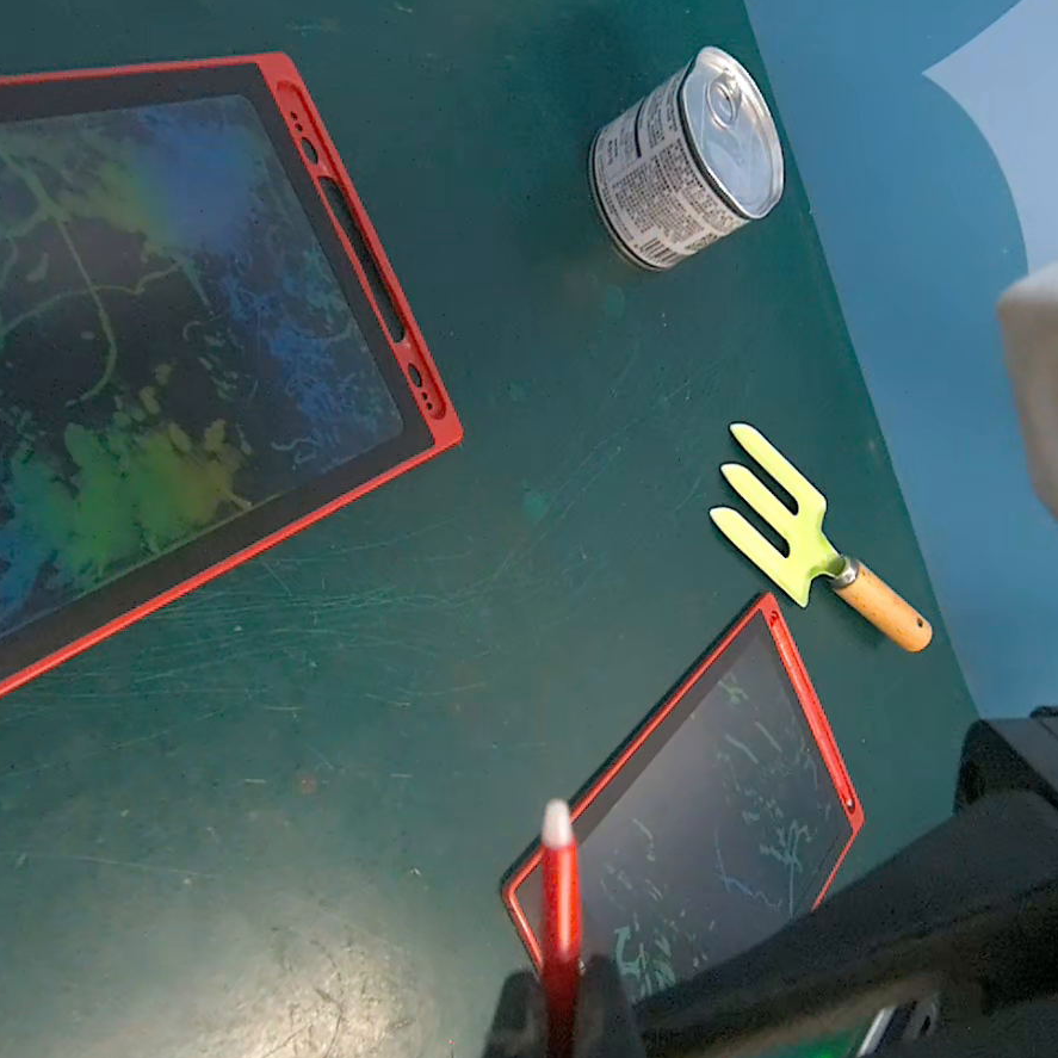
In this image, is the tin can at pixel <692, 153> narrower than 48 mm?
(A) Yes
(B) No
B
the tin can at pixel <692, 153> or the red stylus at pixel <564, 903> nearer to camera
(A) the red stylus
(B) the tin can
A
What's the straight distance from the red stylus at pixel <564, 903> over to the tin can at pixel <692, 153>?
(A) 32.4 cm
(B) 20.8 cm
A
